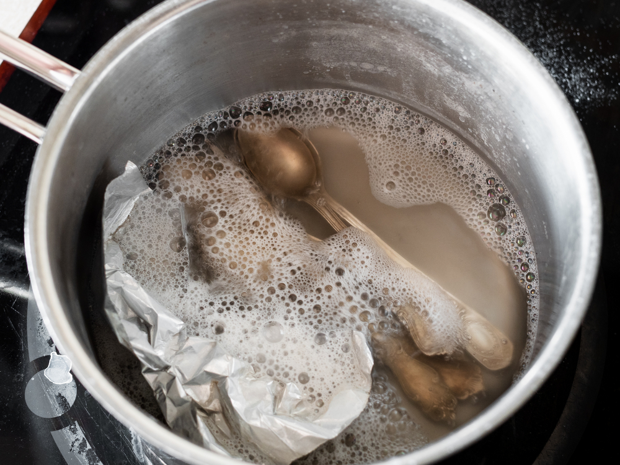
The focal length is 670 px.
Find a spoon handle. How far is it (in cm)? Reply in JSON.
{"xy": [472, 320], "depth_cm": 26.1}
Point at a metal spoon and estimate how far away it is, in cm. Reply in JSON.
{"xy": [306, 185], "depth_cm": 28.0}
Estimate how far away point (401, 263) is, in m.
0.270
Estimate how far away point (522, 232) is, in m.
0.267
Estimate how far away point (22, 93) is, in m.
0.280
